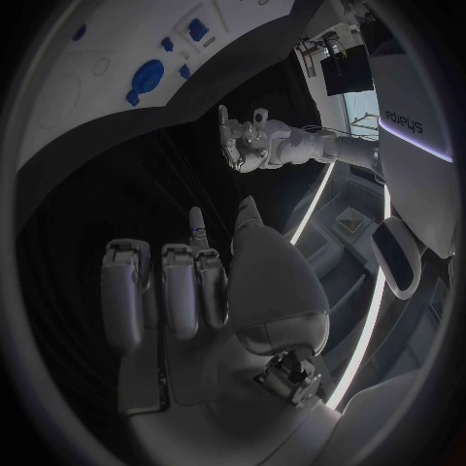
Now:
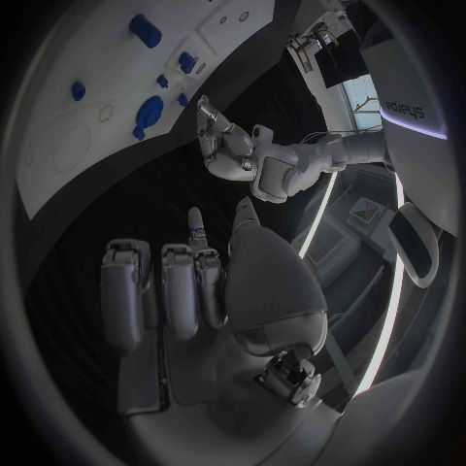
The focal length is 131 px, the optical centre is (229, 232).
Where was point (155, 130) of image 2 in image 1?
[151, 99]
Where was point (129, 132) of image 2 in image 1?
[123, 95]
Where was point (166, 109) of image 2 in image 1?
[166, 77]
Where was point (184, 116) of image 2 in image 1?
[184, 91]
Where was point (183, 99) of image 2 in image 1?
[186, 71]
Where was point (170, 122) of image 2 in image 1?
[168, 94]
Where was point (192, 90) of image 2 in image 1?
[197, 64]
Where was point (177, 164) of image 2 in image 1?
[169, 144]
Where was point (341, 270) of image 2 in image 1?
[323, 273]
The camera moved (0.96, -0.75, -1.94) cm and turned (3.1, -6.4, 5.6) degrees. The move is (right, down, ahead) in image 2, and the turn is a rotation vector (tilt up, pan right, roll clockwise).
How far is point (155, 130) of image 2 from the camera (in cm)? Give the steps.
Same point in image 1: (151, 99)
Lens distortion: too large to triangulate
Depth by eye: about 25.0 cm
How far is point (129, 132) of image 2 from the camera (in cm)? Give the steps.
Same point in image 1: (123, 95)
Lens distortion: too large to triangulate
Depth by eye: about 17.3 cm
